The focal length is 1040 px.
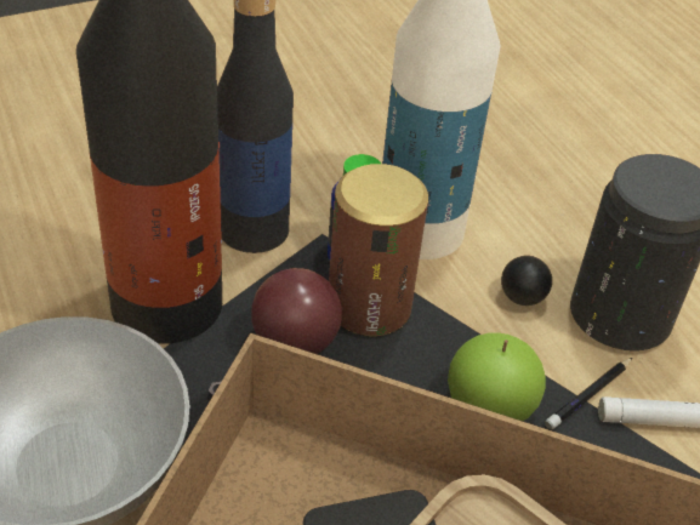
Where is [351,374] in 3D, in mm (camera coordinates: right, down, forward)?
(1, 73, 676)

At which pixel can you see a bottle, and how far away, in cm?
(255, 125), 76.6 cm

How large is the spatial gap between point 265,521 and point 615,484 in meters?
0.222

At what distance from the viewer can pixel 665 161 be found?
0.755 metres

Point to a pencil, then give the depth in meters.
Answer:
(586, 394), 0.761 meters

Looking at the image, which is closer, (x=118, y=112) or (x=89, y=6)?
(x=118, y=112)

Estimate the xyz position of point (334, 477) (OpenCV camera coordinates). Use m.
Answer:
(-0.011, 0.144, 0.700)

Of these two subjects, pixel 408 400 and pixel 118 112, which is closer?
pixel 118 112

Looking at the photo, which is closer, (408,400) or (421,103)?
(408,400)

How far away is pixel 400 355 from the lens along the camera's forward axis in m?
0.786

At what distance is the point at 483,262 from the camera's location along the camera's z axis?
2.843ft

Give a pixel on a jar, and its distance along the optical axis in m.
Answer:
(644, 251), 0.731 m

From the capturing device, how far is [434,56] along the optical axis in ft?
2.408

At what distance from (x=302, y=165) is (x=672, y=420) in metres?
0.391

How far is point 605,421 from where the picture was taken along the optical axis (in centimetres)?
74.7

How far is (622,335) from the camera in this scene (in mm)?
788

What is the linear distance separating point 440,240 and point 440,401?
21.9 cm

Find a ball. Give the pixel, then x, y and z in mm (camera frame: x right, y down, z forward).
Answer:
(527,280), at (136, 14, 806)

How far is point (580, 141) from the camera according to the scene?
997 millimetres

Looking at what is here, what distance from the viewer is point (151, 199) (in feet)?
2.226

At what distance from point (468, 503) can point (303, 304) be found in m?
0.188
